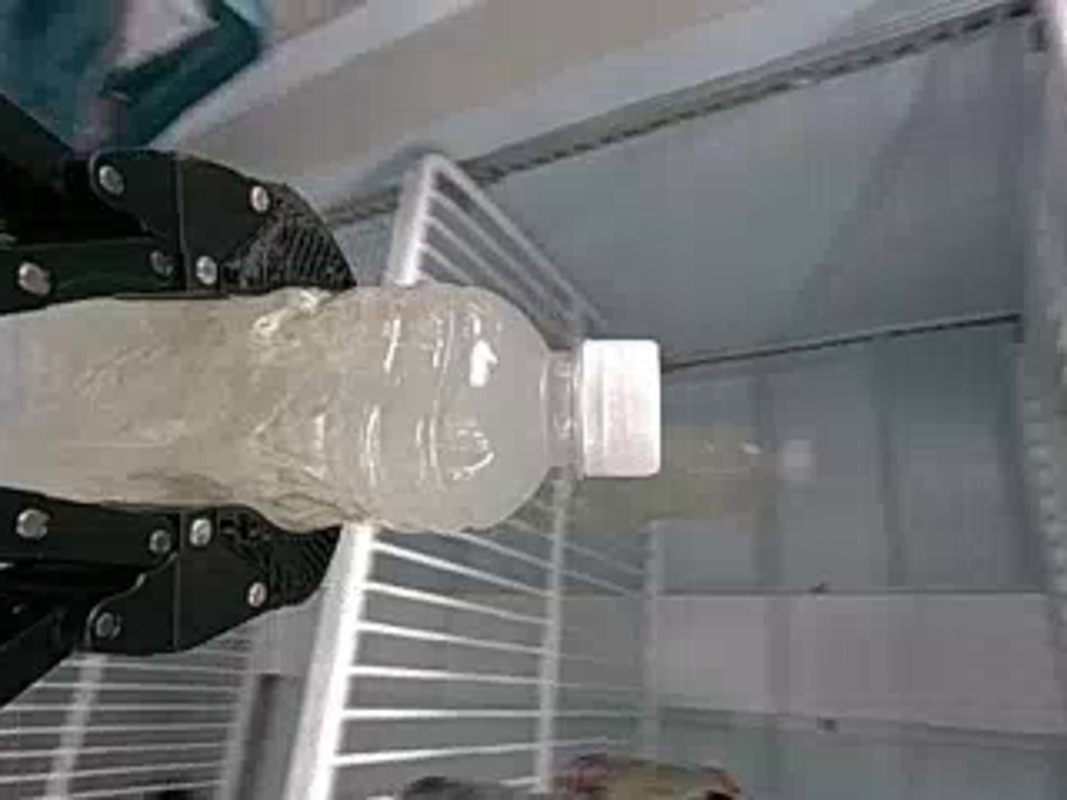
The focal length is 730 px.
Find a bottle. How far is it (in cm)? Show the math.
Pixel: (381, 408)
Endpoints: (318, 295), (318, 525)
Span in the image = 525 - 295 = 230 px
Actual span ≈ 4.8 cm
Depth = focal length · actual span / span in the image = 730 · 4.8 / 230 = 15.2 cm
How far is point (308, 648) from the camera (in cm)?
73.2
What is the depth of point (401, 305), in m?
0.150
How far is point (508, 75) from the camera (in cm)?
34.0
